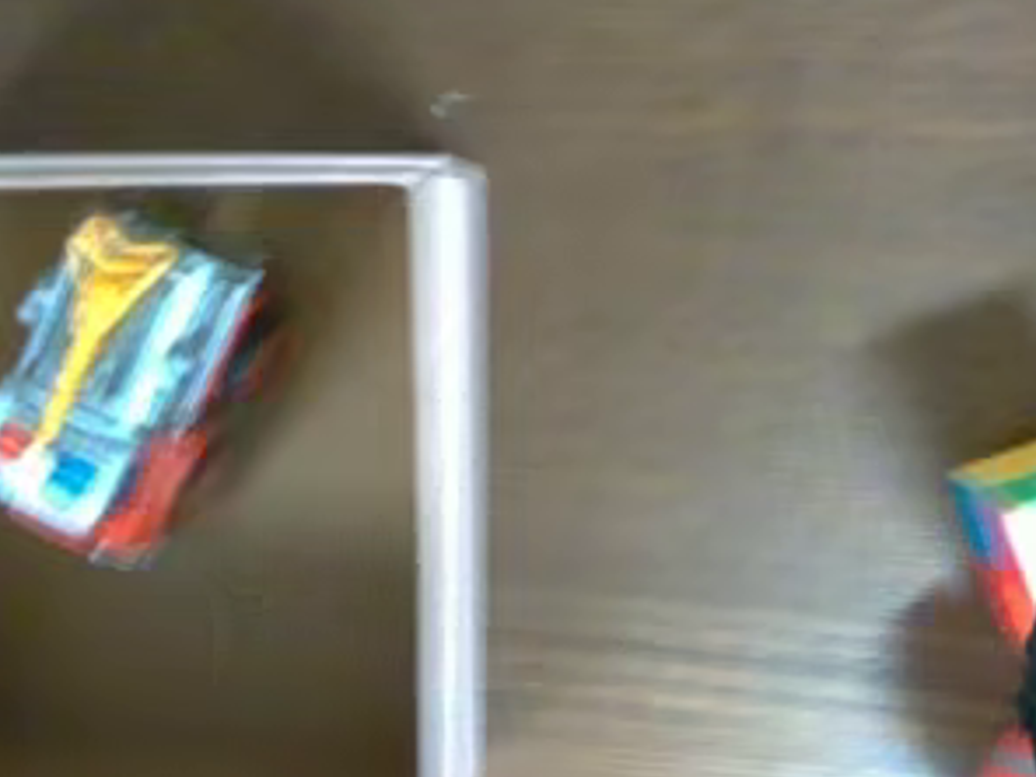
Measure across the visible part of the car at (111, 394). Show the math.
True size ≈ 8.6 cm
Opposite edges: (33, 525), (199, 249)
Size in pixels = √((199 - 33)² + (525 - 249)²) = 322 px
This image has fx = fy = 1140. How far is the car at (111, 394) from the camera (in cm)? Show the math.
Depth = focal length × true size / size in pixels = 1140 × 8.6 / 322 = 30.4 cm
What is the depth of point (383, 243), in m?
0.352
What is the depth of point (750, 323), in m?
0.338
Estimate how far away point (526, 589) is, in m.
0.350
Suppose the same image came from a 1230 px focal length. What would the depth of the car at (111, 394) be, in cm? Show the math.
Depth = focal length × true size / size in pixels = 1230 × 8.6 / 322 = 32.9 cm
